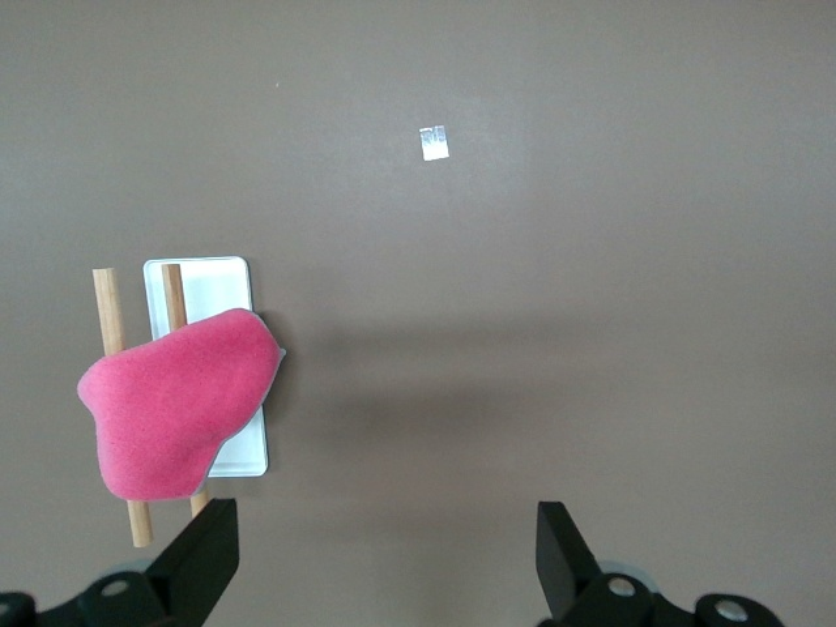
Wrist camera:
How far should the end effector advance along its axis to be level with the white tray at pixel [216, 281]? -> 35.9 cm
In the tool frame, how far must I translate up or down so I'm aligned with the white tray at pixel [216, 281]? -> 7.0 cm up
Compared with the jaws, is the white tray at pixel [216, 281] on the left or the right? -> left
